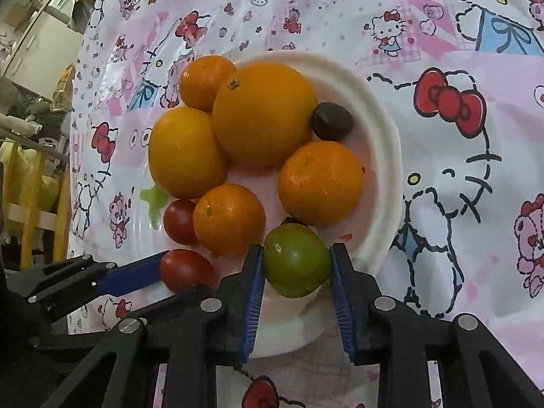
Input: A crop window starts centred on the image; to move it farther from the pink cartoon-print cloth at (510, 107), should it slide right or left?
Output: left
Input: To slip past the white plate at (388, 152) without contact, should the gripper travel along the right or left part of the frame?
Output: left
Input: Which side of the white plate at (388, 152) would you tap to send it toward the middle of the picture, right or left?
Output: right
